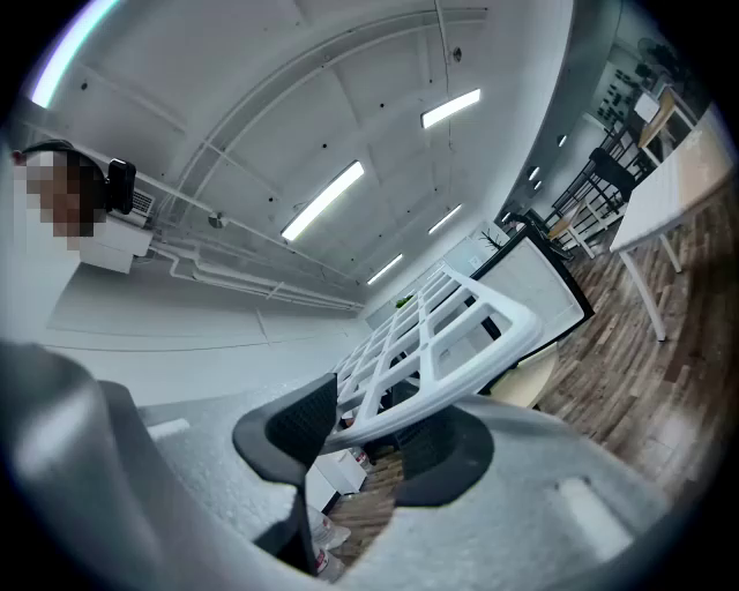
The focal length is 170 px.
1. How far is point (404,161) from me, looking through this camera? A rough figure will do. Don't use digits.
three hundred centimetres
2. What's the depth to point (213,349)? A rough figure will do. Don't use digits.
one hundred sixty centimetres
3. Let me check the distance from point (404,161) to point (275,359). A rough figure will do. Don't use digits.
four hundred twenty-eight centimetres
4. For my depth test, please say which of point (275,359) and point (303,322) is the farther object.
point (303,322)
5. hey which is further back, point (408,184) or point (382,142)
point (408,184)
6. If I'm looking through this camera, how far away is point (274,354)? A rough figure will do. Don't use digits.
two hundred twenty-nine centimetres
